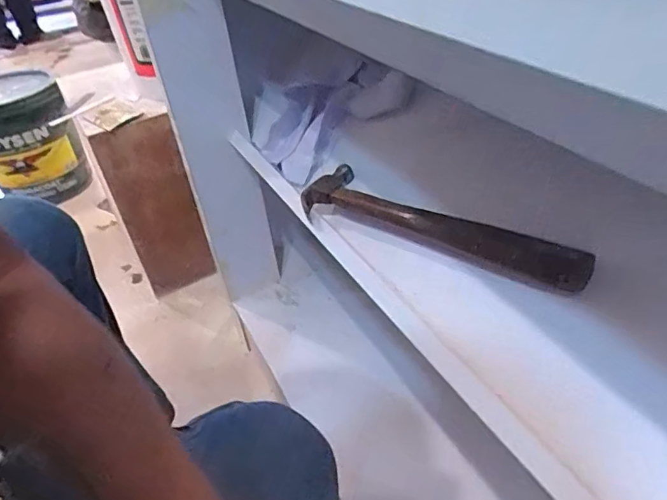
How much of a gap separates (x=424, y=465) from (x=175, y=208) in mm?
725

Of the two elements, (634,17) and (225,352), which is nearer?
(634,17)

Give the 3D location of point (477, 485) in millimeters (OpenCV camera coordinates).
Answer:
(181, 297, 636)

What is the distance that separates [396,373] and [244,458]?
15.30 inches

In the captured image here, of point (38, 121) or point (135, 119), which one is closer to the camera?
point (135, 119)

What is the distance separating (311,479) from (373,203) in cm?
28.1

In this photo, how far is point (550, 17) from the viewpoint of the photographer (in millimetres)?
245

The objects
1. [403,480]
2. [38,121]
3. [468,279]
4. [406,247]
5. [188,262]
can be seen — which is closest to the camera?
[468,279]

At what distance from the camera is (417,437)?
69.0cm

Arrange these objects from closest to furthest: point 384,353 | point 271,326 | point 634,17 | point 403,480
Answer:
point 634,17, point 403,480, point 384,353, point 271,326

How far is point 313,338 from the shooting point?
0.869m

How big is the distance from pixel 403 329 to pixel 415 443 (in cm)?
30.0

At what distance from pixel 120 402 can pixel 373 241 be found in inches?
13.37

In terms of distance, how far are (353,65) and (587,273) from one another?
379mm

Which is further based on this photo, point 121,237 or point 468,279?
point 121,237

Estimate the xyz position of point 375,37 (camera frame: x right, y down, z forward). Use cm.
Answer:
(2.7, -13.7, 32.5)

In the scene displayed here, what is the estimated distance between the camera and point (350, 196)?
1.876ft

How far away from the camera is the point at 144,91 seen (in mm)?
1031

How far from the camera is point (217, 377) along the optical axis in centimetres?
100.9

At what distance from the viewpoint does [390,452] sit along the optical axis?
27.12 inches

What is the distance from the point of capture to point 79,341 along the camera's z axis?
0.286m

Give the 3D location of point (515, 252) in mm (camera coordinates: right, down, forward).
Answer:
(158, 2, 436)

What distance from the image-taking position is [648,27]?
0.927 feet
